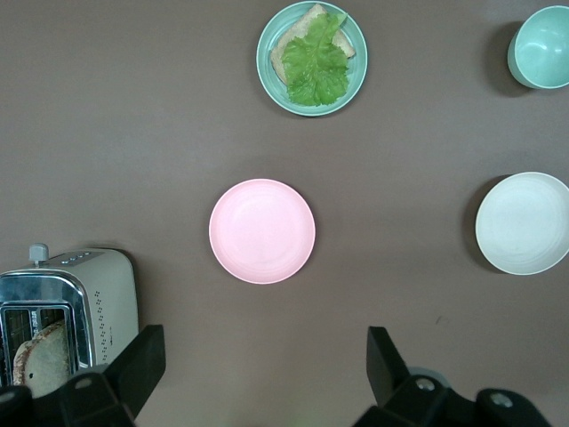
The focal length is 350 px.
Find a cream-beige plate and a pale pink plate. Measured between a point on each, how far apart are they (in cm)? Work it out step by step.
Cream-beige plate: at (524, 223), depth ≈ 65.5 cm
Pale pink plate: at (262, 231), depth ≈ 66.7 cm
Offset across the image ≈ 50.2 cm
Depth offset = 66.7 − 65.5 = 1.2 cm
Straight-line distance = √(offset across the image² + depth offset²) = √(50.2² + 1.2²) = 50.2 cm
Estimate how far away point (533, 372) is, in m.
0.71
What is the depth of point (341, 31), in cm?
61.0
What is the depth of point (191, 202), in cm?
66.3
